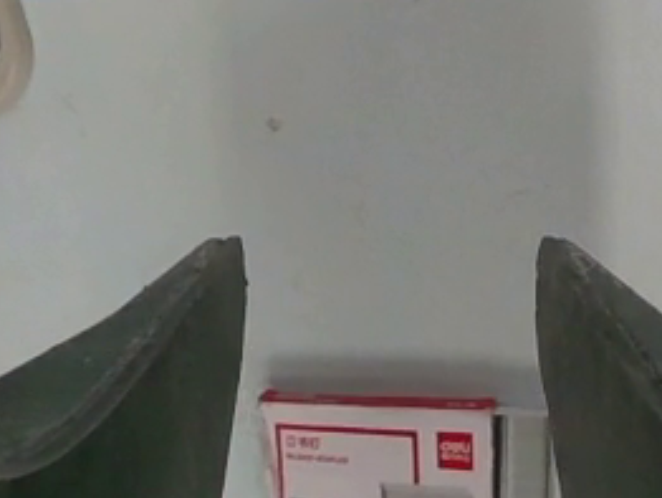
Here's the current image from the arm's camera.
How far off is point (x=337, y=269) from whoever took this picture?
279 millimetres
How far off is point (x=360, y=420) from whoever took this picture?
271 millimetres
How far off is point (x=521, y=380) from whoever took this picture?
263 millimetres
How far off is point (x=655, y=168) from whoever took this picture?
243 millimetres
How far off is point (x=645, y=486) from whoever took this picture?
84 millimetres
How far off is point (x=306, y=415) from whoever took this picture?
277 millimetres
